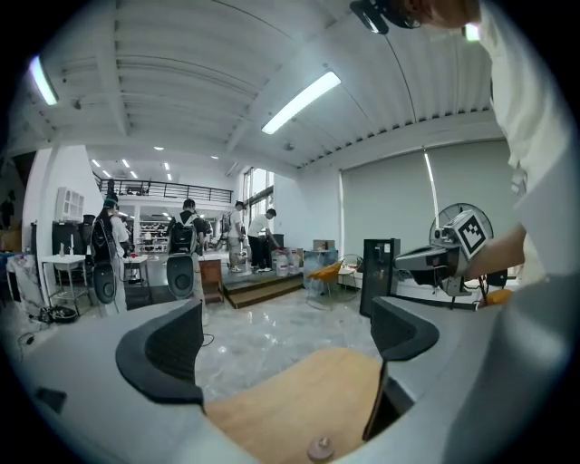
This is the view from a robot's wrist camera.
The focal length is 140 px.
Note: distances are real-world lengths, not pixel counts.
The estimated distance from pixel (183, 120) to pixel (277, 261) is three hundred thirty-six centimetres.
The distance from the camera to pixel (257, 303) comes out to two hundred twelve centimetres.
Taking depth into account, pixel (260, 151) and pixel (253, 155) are nineteen centimetres apart.
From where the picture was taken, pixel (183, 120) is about one hundred fifty-four centimetres away.
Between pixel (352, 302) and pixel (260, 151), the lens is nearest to pixel (352, 302).
